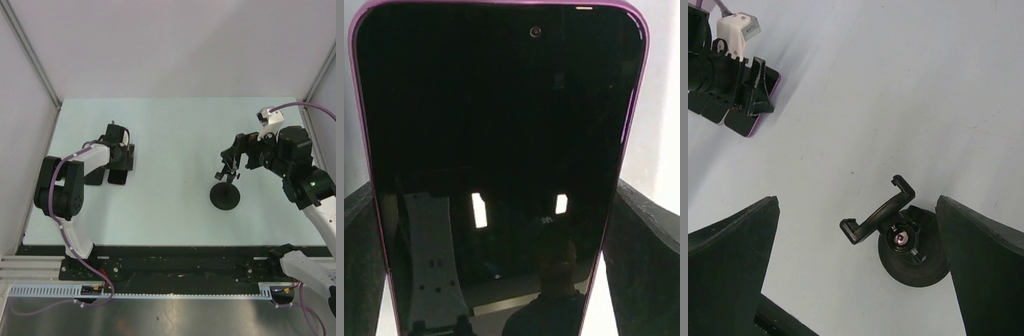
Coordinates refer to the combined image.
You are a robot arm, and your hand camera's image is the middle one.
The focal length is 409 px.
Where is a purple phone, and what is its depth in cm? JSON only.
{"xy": [498, 137], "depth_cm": 11.4}
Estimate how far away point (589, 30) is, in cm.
10.1
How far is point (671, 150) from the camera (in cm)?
14.9
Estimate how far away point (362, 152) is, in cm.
15.7
